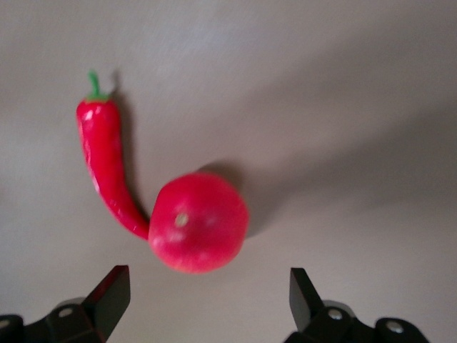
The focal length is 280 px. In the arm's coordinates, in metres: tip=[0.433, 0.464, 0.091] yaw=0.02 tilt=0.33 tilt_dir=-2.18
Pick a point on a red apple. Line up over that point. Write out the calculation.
Red apple: pixel (201, 214)
Where the gripper would land: (223, 240)
Error right in the image ~ -0.015 m
Error up in the image ~ 0.020 m
Image right, in the arm's axes = (cos(yaw), sin(yaw)) = (cos(0.02), sin(0.02)) = (1.000, 0.020)
Image up, in the arm's axes = (-sin(yaw), cos(yaw)) = (-0.020, 1.000)
Move = error right * image right + error up * image up = -0.015 * (1.000, 0.020) + 0.020 * (-0.020, 1.000) = (-0.015, 0.020) m
Target = tip + move = (0.433, 0.464) + (-0.015, 0.020) = (0.418, 0.484) m
Length of the move = sqrt((-0.015)**2 + 0.020**2) = 0.025 m
Already lined up (within 0.02 m)? 0.025 >= 0.02, so no
